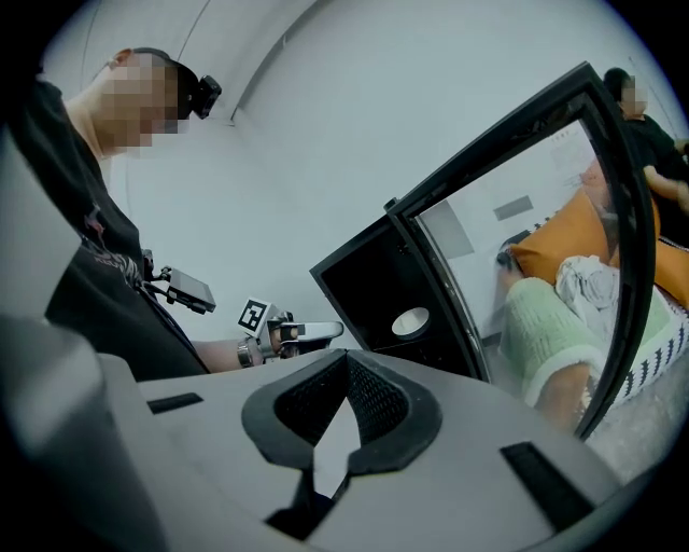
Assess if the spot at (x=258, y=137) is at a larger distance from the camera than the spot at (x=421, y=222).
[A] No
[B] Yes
[B] Yes
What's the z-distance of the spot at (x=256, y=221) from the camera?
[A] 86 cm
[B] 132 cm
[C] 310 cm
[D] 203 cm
[A] 86 cm
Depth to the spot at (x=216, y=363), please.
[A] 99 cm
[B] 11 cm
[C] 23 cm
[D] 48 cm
[C] 23 cm
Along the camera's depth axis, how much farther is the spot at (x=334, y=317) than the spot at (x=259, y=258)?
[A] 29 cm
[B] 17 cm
[B] 17 cm
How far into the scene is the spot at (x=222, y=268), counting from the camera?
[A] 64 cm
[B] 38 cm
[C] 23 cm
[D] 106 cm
[A] 64 cm
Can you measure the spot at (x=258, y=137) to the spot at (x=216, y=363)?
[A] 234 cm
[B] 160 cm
[B] 160 cm
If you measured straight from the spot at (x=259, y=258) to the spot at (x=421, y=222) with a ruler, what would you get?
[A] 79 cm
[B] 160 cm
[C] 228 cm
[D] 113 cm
[A] 79 cm
